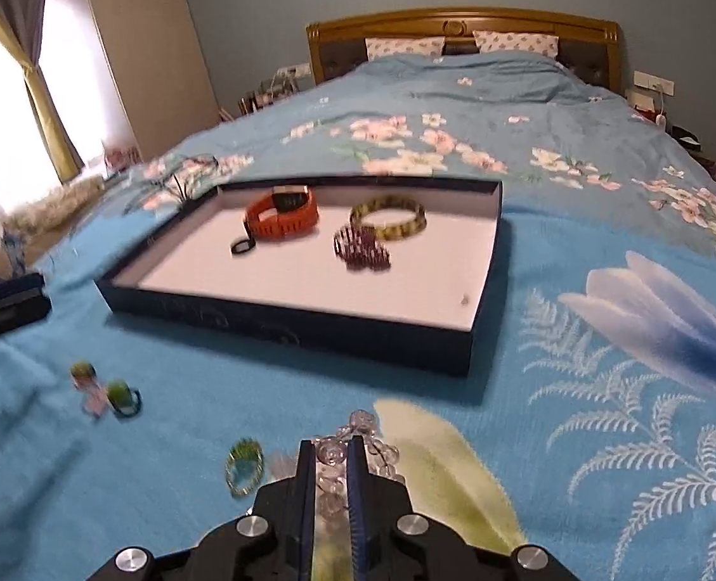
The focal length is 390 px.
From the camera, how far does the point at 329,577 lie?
0.375 feet

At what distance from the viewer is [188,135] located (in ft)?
8.311

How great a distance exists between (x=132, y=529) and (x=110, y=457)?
5.3 cm

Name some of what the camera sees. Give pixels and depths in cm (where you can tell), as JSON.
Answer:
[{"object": "mottled bangle", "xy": [387, 218]}, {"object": "dark red bead bracelet", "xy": [361, 251]}, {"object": "clear bead bracelet", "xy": [331, 454]}, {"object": "dark blue tray", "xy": [300, 326], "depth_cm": 20.7}, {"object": "orange watch", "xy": [281, 215]}]

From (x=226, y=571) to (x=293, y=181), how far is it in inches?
14.25

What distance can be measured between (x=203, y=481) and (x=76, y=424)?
0.116m

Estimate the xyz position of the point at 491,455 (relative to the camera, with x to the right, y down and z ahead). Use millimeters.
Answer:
(58, 68, 148)

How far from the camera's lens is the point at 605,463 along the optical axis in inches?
5.22

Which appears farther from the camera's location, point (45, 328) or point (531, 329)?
point (45, 328)

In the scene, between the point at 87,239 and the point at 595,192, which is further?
the point at 595,192

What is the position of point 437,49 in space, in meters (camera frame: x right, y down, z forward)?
(0.441, -1.308, 1.773)

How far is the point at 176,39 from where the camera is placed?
2.195 m

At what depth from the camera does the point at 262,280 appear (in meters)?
0.282

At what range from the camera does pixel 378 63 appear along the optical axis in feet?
5.901

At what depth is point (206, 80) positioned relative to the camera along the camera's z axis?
2.543 meters

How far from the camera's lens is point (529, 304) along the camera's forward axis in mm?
223

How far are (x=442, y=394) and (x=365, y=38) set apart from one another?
233.4cm
